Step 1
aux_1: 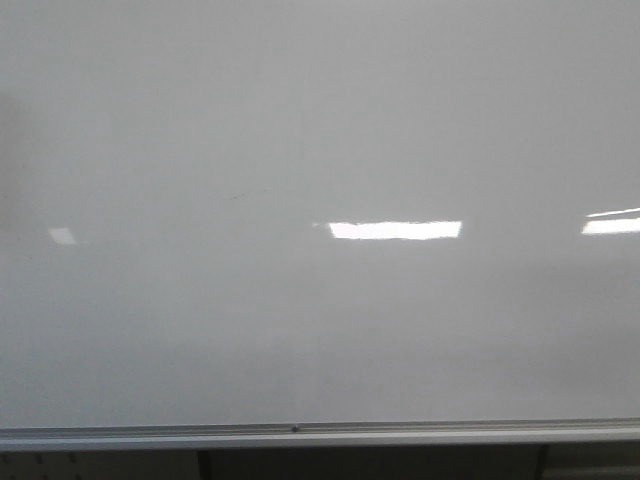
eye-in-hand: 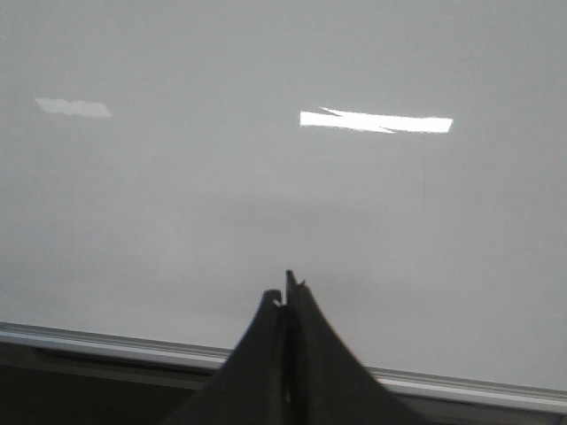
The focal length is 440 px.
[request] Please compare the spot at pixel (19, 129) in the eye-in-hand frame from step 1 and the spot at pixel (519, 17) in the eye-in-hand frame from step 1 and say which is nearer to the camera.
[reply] The spot at pixel (519, 17) in the eye-in-hand frame from step 1.
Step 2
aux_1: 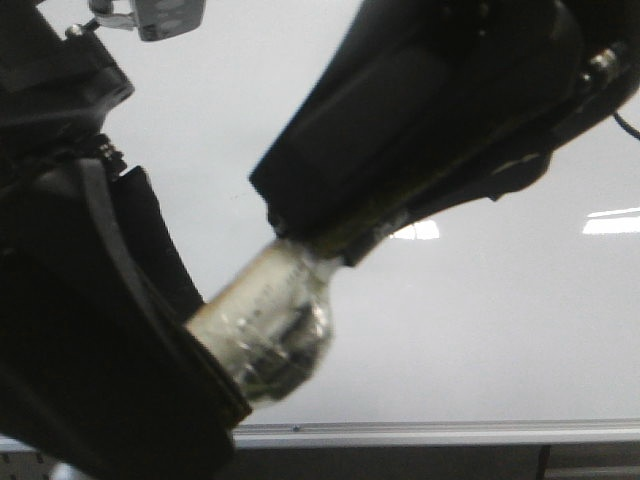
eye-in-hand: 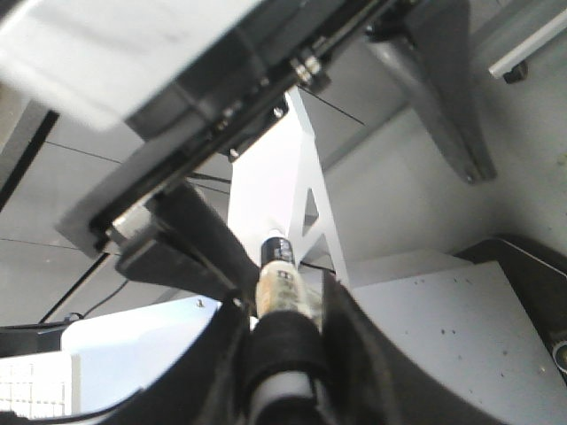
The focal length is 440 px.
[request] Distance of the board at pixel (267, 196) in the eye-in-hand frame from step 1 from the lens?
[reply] Roughly 35.1 cm.
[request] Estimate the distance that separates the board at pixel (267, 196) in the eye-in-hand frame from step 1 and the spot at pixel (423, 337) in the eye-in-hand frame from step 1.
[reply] Roughly 16.5 cm.
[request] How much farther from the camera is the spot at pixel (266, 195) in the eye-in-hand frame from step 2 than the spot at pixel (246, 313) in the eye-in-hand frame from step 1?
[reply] 13.3 cm.
